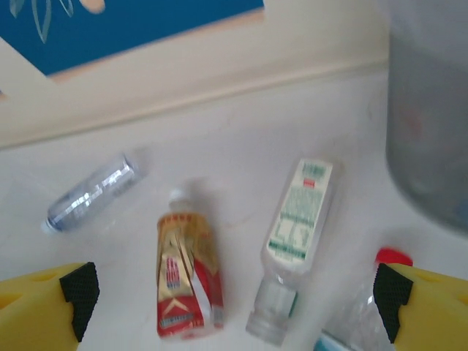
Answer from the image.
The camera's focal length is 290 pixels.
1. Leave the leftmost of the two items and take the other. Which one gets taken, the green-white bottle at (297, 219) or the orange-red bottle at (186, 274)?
the green-white bottle
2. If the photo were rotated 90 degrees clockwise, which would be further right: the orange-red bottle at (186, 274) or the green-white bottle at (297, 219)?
the green-white bottle
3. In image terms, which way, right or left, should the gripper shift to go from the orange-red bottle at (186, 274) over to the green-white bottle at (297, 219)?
right
